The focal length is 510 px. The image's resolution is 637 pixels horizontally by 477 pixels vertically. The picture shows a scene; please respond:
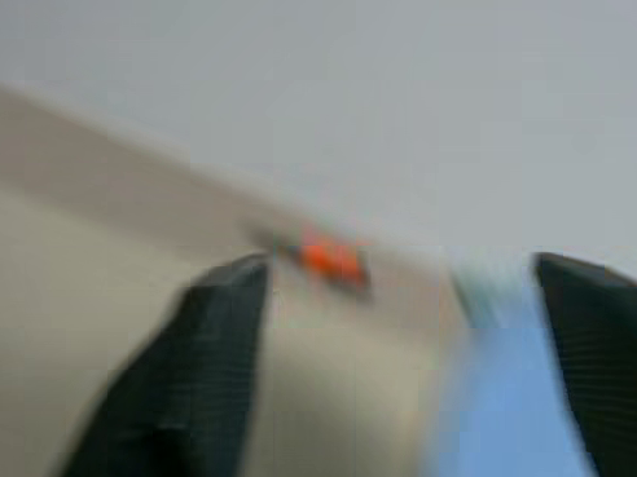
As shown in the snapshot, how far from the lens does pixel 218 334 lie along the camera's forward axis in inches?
2.85

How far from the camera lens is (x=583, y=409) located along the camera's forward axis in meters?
0.080

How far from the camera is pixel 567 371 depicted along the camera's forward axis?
8.7cm

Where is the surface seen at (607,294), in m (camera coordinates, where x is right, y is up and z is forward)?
(0.044, -0.009, 0.074)

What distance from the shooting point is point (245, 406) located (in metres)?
0.085

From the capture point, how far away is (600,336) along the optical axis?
7.6 cm

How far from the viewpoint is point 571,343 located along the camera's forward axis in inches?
3.38

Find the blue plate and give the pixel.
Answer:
[499,432]

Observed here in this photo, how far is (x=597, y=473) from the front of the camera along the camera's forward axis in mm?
76

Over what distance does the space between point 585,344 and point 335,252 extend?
0.607 metres

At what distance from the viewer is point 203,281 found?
0.084 metres

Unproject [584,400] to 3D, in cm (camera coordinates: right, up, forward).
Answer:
(4.3, -2.7, 8.0)
